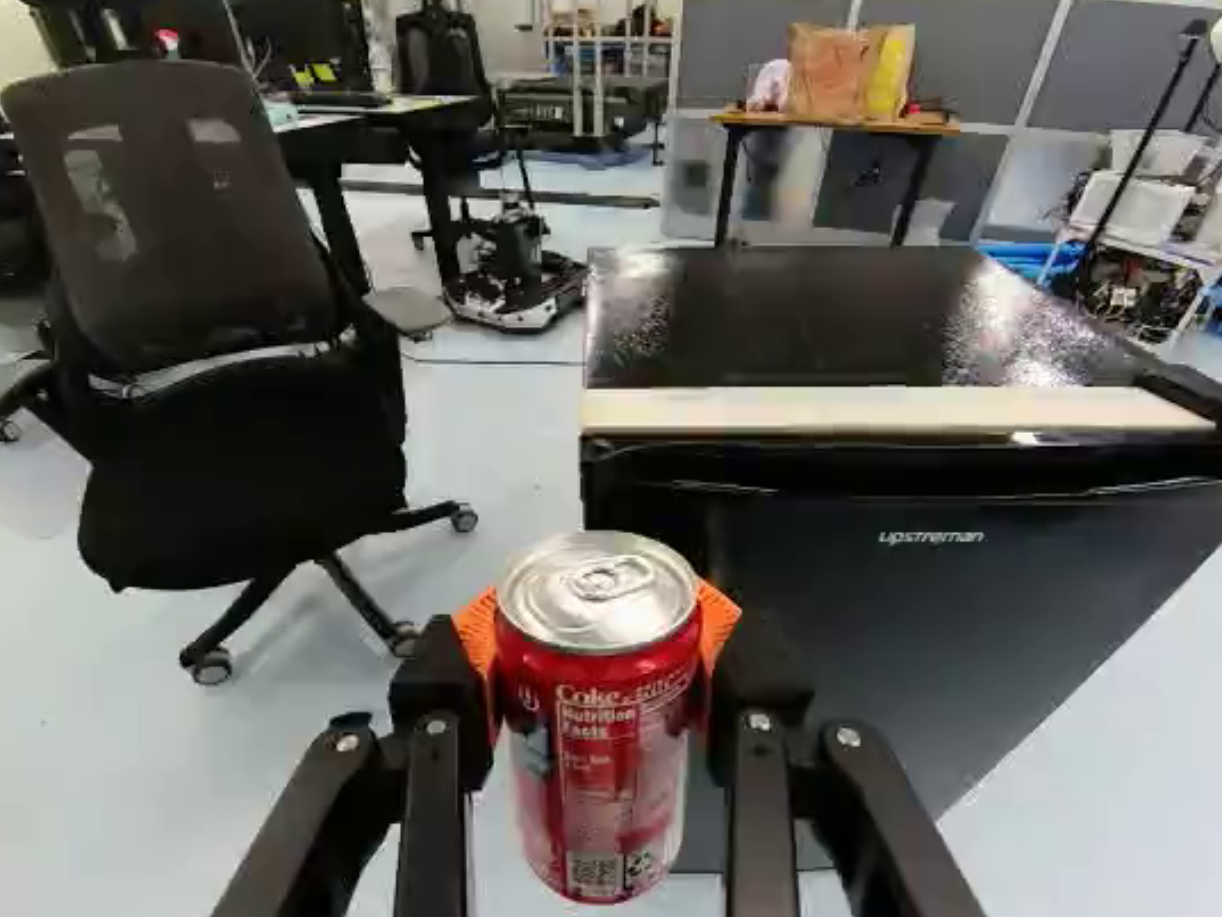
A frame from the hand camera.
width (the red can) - 5.2 cm
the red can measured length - 11.8 cm
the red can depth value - 14.3 cm
